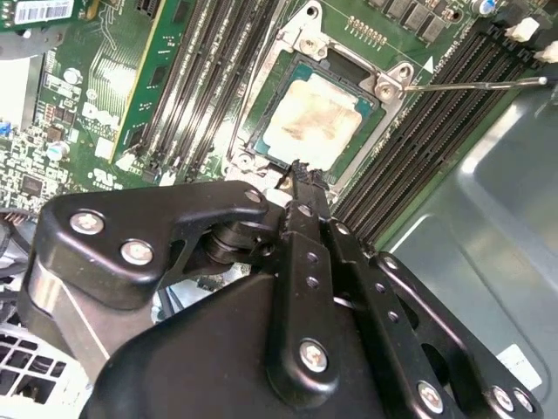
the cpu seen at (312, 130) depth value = 18.5 cm
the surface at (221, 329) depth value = 6.6 cm
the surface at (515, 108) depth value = 18.7 cm
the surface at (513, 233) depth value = 15.9 cm
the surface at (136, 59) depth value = 17.2 cm
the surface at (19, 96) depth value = 17.2 cm
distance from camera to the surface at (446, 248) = 19.1 cm
